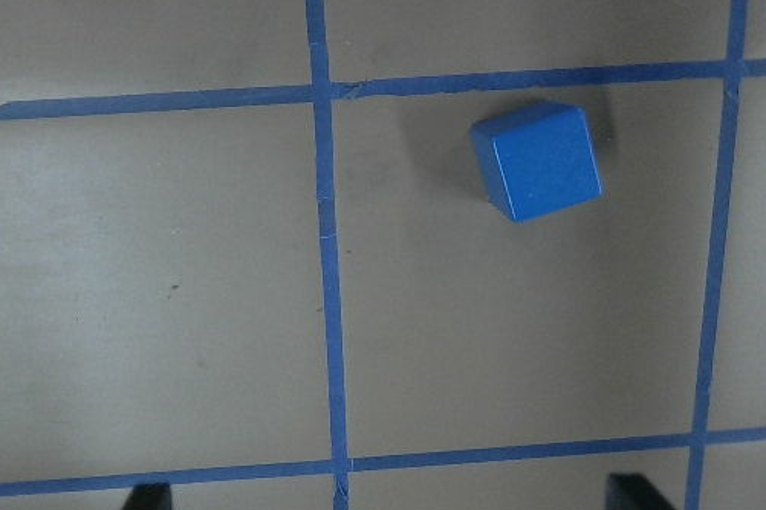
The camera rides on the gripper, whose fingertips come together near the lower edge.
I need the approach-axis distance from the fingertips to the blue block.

About 21.3cm, forward only.

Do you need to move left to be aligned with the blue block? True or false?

false

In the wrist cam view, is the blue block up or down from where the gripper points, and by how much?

7.3cm up relative to the gripper axis.

